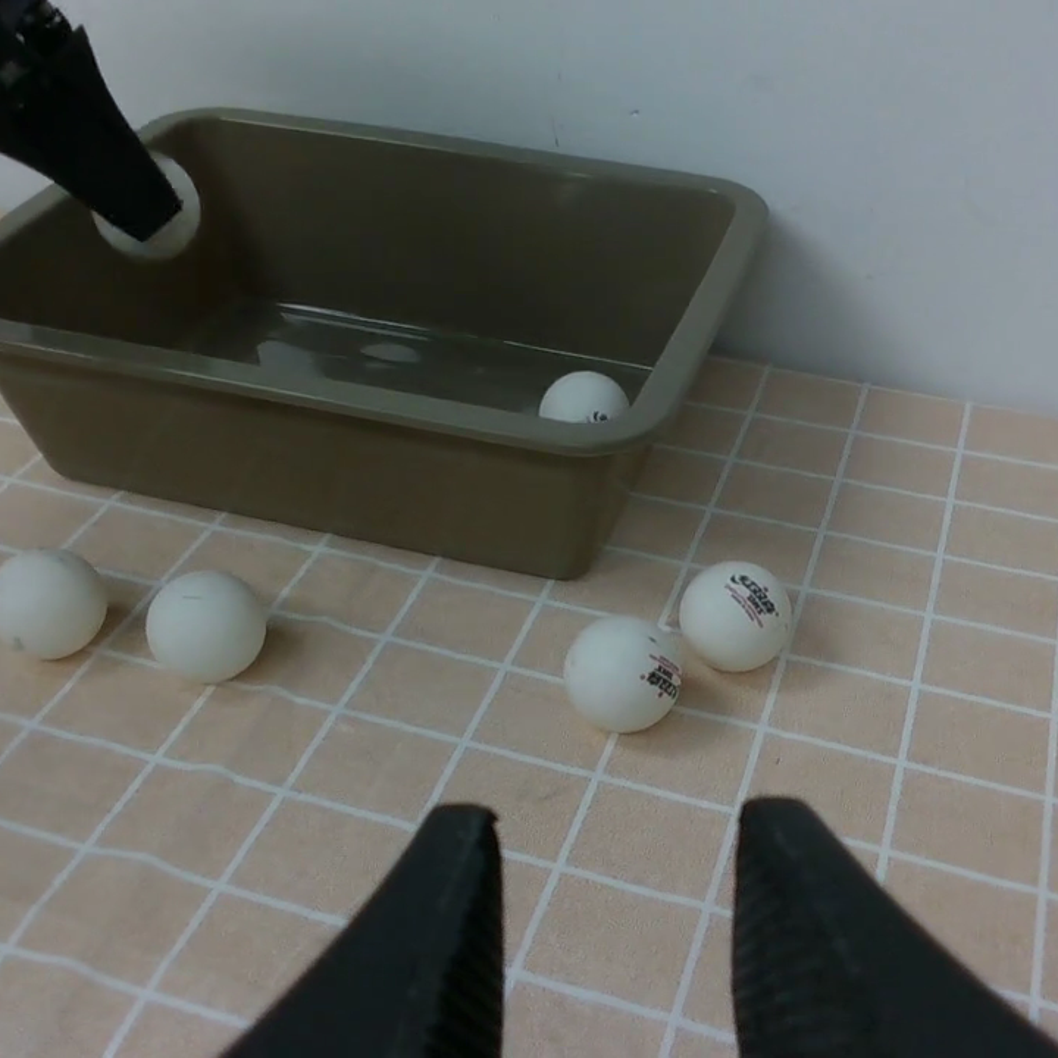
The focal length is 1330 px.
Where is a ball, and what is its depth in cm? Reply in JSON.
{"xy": [623, 673], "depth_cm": 44.3}
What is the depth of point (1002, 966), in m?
0.392
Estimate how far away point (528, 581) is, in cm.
52.8
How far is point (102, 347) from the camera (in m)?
0.490
